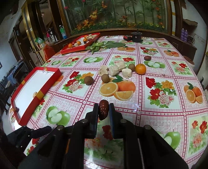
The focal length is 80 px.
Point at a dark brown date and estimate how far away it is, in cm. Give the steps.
Location: (103, 109)
Edges: (103, 99), (103, 119)
Span in the image = 119 - 99 = 20 px
Real span ≈ 3.1 cm
Depth = focal length × real span / span in the image = 80 × 3.1 / 20 = 12.4 cm
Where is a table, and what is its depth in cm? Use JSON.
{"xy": [162, 116], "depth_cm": 12.1}
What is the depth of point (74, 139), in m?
0.053
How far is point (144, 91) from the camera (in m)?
0.174
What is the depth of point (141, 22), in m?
0.846
